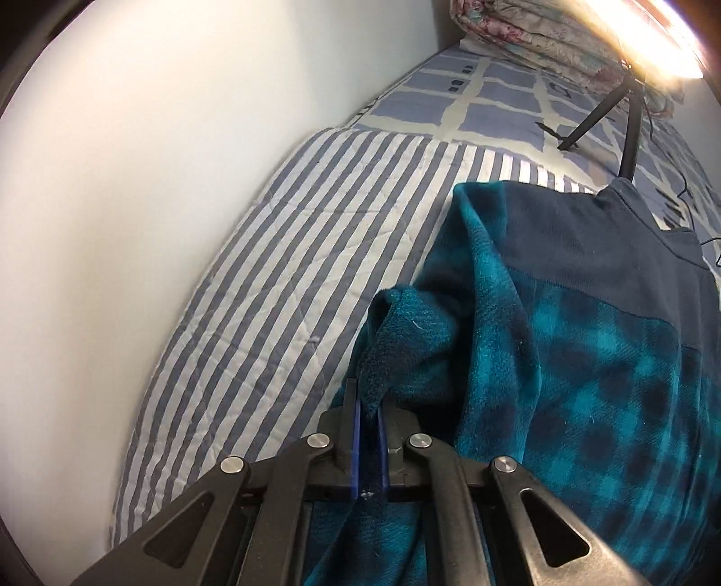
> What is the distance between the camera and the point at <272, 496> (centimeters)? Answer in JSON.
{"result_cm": 5.4}
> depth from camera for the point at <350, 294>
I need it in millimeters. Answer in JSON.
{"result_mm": 213}
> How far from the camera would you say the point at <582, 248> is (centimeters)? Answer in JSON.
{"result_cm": 19.1}
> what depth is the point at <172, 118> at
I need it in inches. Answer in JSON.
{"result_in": 5.8}
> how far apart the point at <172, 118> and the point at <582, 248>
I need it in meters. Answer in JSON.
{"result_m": 0.376}
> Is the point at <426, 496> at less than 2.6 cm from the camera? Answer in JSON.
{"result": false}
